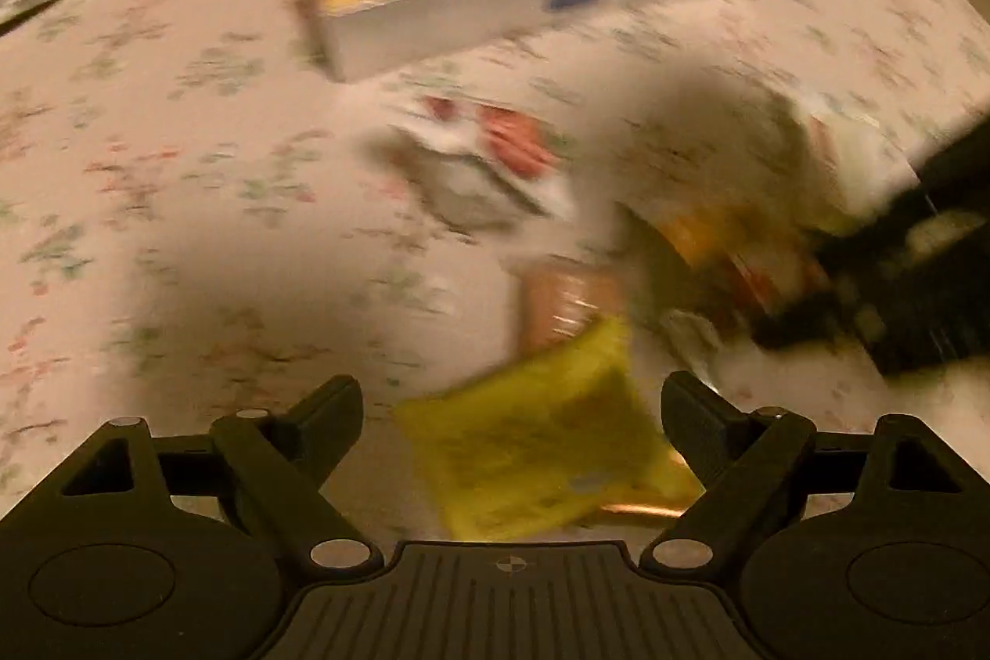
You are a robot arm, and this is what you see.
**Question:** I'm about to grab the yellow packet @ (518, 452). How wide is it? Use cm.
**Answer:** 7.5 cm

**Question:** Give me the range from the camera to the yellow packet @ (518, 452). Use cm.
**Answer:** 17.8 cm

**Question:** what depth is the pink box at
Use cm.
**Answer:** 25.3 cm

